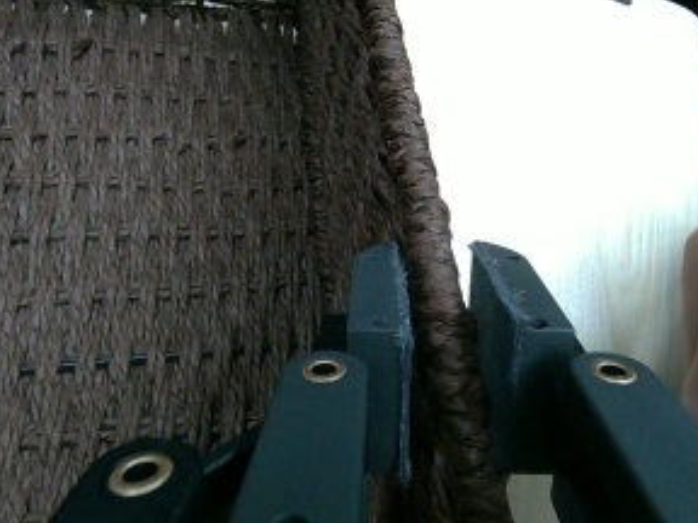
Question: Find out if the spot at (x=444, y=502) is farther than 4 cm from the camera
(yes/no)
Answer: yes

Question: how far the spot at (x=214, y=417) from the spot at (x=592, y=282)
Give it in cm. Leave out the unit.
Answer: 18.3

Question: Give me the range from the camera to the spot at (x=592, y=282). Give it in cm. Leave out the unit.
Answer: 25.1

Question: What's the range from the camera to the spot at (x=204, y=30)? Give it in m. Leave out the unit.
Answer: 0.260

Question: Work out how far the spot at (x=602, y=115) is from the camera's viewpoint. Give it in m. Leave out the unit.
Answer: 0.321

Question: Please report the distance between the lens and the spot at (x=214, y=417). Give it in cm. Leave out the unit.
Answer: 19.5

